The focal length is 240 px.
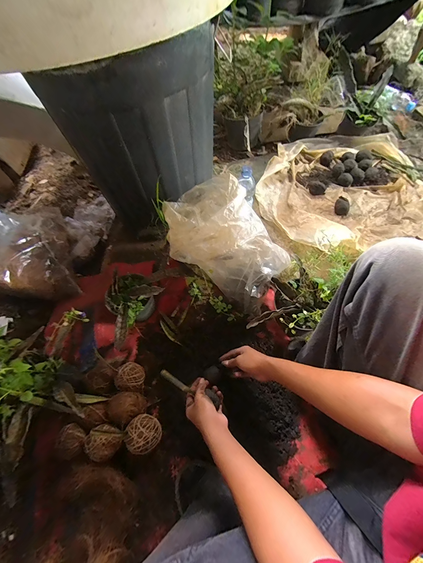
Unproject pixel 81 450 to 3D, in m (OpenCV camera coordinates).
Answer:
(-0.290, 0.378, 0.541)

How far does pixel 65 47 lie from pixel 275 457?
84.2 centimetres

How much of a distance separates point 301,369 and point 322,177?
84.3cm

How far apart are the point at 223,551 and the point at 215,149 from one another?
133.4cm

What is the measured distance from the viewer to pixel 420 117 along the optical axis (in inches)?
45.42

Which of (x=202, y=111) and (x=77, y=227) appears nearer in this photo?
(x=202, y=111)

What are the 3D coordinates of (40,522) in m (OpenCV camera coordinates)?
(-0.379, 0.536, 0.536)

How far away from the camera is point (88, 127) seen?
1.758 feet

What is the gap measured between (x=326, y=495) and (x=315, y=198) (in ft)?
2.965

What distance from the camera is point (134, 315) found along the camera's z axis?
627mm

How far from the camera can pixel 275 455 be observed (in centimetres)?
55.5

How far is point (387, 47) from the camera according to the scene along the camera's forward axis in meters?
1.371

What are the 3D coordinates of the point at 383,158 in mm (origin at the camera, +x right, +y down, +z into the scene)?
(728, -520, 1022)

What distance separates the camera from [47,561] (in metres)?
0.474

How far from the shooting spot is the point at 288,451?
0.556 metres

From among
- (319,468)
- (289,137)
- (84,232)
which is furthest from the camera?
(289,137)

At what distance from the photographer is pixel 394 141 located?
1.008 meters

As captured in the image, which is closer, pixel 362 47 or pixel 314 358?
pixel 314 358

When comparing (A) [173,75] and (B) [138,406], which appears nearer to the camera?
(A) [173,75]

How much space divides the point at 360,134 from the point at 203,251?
99.8 cm

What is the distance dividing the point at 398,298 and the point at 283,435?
433 millimetres

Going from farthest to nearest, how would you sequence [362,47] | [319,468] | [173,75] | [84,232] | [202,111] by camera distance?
[362,47] → [84,232] → [202,111] → [319,468] → [173,75]

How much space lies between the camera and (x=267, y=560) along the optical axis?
0.270 metres
